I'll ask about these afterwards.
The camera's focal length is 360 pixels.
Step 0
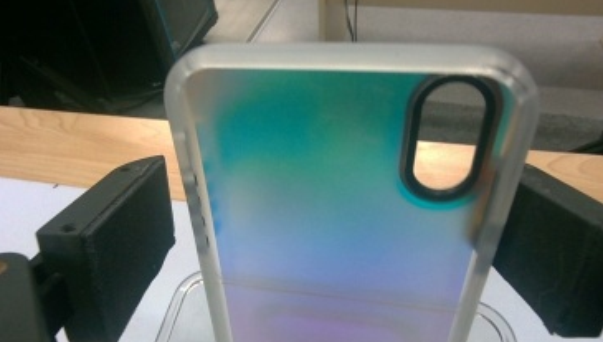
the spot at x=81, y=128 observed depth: 329 mm
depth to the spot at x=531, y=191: 79 mm
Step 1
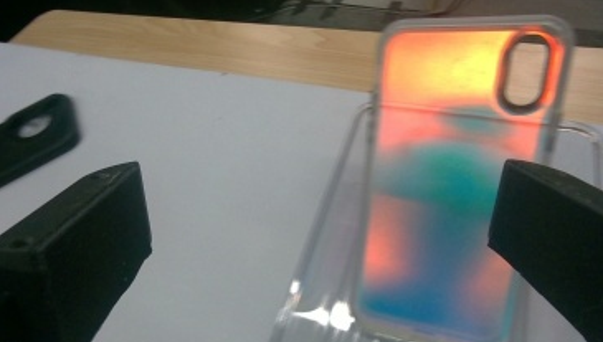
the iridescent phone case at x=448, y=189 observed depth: 164 mm
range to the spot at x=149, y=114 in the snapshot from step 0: 1389 mm
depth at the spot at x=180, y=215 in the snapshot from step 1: 249 mm
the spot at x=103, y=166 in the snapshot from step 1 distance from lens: 294 mm
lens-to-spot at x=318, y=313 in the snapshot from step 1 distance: 193 mm
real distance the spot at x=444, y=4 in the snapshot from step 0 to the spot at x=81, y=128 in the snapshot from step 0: 1283 mm
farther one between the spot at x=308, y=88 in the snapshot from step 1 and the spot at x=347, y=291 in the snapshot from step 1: the spot at x=308, y=88 in the snapshot from step 1
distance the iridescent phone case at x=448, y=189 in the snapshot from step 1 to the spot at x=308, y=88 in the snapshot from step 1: 166 mm
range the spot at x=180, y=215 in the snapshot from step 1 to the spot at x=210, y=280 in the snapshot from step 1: 56 mm
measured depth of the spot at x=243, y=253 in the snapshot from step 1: 223 mm
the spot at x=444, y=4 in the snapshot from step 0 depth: 1262 mm
